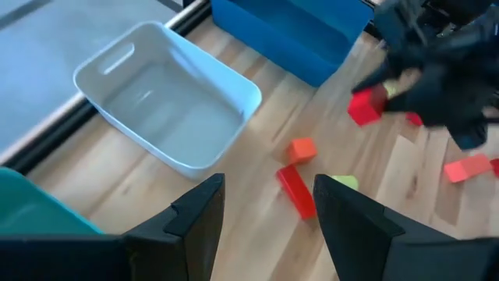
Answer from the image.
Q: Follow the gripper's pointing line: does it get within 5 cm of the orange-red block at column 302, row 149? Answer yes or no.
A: no
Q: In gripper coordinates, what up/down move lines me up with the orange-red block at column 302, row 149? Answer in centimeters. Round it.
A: In the tool frame, the vertical correction needed to align with the orange-red block at column 302, row 149 is 8 cm down.
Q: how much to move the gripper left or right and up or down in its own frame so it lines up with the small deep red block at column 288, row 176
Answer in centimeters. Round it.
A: The gripper should go 4 cm right and 11 cm down.
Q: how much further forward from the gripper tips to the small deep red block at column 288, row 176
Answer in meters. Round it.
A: That'd be 0.22 m.
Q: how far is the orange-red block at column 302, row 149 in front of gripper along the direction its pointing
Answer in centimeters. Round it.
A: Around 24 cm forward.
